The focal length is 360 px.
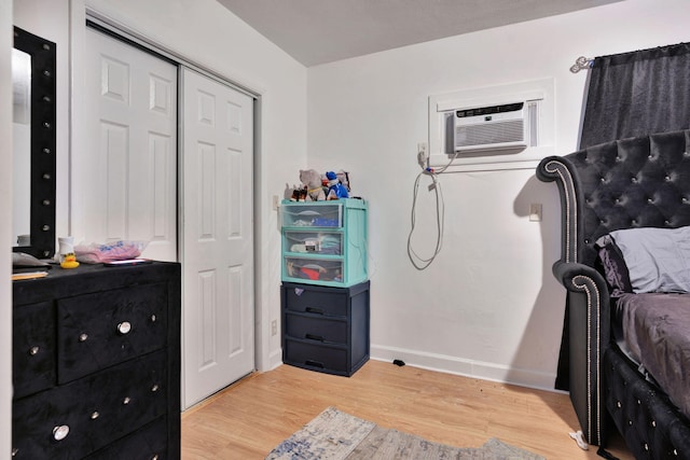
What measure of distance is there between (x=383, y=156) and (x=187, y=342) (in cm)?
185

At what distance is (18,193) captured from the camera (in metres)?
1.28

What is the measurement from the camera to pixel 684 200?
195cm

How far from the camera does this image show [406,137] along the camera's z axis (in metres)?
2.71

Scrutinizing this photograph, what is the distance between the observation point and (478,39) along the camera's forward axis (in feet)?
8.19

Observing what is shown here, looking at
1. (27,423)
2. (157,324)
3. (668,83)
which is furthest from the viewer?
(668,83)

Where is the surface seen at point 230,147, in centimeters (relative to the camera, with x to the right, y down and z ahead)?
(-75, -54, 235)

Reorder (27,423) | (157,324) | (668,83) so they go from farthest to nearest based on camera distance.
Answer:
(668,83) → (157,324) → (27,423)

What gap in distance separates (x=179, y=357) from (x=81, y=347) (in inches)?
13.8

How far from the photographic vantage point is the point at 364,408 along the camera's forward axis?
2061 mm

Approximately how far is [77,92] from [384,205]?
1954mm

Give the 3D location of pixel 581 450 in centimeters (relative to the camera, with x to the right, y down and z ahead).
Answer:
(109, 102, 166)

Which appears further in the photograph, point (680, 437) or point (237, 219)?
point (237, 219)

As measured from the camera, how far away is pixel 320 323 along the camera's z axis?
8.54 feet

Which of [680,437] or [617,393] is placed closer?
[680,437]

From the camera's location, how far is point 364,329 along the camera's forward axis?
2791mm

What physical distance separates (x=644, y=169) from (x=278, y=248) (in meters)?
2.35

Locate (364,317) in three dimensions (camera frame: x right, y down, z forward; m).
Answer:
(0.15, 0.68, 2.79)

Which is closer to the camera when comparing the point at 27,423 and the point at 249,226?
the point at 27,423

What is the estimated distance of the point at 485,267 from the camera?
2.50 meters

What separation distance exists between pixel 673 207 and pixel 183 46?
280 centimetres

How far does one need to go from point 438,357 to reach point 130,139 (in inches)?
92.8

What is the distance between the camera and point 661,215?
199 cm
